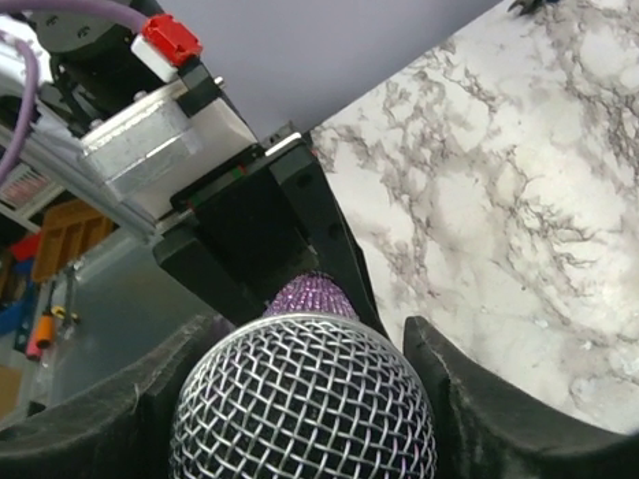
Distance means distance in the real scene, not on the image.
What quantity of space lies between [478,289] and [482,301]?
0.014 m

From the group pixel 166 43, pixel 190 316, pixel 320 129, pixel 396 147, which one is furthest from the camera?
pixel 320 129

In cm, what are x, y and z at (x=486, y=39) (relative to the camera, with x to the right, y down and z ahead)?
(21.7, -26.0, 69.3)

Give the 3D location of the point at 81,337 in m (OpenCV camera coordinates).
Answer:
(-0.382, 0.158, 0.867)

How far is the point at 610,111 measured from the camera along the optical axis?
0.524m

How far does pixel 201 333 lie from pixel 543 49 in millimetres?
624

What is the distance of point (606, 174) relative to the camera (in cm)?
49.1

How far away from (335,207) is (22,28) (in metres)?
0.311

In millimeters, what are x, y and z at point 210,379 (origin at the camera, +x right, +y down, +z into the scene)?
(-19, 25, 95)

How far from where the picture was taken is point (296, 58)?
2.516ft

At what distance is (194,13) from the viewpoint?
0.703 meters

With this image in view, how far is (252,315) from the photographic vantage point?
26.7cm

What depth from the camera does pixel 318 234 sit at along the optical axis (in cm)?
25.8

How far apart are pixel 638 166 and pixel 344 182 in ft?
1.125

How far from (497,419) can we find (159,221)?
8.14 inches

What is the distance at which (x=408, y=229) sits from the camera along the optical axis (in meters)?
0.596

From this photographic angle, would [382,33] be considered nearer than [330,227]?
No

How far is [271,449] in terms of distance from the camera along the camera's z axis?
82 millimetres

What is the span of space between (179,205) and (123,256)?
2.412ft

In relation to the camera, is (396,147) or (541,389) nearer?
(541,389)

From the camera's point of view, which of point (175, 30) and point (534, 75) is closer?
point (175, 30)

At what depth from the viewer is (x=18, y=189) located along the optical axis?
230.8cm

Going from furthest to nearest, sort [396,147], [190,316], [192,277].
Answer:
1. [190,316]
2. [396,147]
3. [192,277]
